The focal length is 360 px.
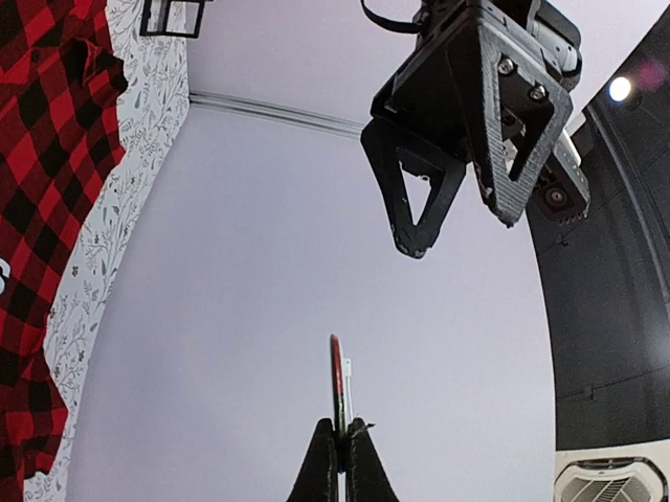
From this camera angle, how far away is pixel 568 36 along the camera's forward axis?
191 mm

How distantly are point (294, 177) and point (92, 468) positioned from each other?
700 mm

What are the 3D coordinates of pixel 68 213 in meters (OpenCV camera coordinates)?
(-0.342, -0.045, 0.365)

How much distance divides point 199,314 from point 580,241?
281.8 centimetres

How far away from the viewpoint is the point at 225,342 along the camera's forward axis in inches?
22.72

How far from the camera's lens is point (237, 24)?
633 millimetres

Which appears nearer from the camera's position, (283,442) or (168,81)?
(283,442)

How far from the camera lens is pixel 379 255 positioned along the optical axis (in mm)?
740

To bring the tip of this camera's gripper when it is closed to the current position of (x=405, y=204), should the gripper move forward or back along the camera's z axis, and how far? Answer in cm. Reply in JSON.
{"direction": "forward", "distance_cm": 8.2}

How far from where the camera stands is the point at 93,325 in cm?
48.3

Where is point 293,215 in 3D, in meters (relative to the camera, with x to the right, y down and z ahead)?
(-0.089, -0.068, 0.728)

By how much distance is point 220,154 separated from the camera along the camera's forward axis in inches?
29.59

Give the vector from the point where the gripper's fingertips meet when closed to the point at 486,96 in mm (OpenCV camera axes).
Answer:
(54, -109, 23)

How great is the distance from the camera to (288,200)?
0.743m

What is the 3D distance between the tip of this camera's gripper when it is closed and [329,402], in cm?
52.8

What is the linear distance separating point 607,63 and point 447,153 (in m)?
0.754

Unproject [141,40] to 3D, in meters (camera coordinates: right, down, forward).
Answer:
(-0.302, -0.323, 0.430)

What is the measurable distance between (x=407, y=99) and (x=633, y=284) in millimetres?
2593

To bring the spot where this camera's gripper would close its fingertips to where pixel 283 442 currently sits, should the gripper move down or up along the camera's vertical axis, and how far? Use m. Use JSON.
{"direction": "down", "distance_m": 0.267}

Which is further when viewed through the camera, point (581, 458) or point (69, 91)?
point (581, 458)

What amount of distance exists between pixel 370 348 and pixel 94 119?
0.581m

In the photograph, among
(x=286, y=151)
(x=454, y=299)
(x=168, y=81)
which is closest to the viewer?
(x=168, y=81)

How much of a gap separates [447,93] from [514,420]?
2.402 feet

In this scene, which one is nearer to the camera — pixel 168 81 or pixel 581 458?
pixel 168 81

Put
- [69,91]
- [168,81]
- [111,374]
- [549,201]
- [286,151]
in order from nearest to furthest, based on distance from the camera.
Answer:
[549,201] → [69,91] → [111,374] → [168,81] → [286,151]

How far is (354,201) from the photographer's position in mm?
787

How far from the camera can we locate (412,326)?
68.6 cm
